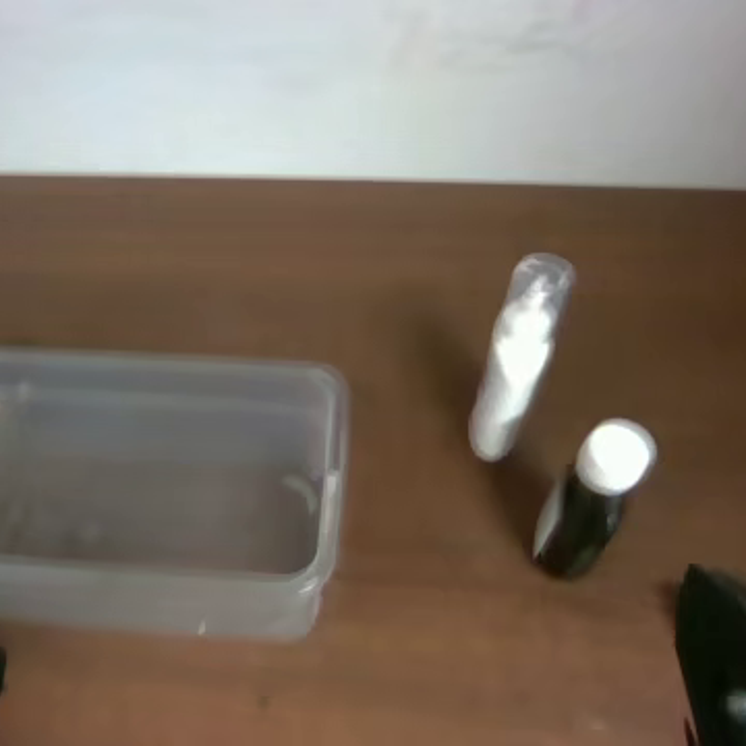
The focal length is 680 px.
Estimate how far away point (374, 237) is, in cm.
61.1
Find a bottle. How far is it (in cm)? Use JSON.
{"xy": [581, 517], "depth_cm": 35.0}
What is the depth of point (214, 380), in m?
0.39
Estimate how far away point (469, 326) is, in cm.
53.4
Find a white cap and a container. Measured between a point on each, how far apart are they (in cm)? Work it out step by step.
White cap: pixel (618, 454), depth ≈ 32.4 cm
Container: pixel (110, 483), depth ≈ 45.5 cm
Difference across the image ≈ 28.5 cm
Depth difference = 45.5 − 32.4 = 13.1 cm
Distance = √(difference across the image² + depth difference²) = √(28.5² + 13.1²) = 31.4 cm
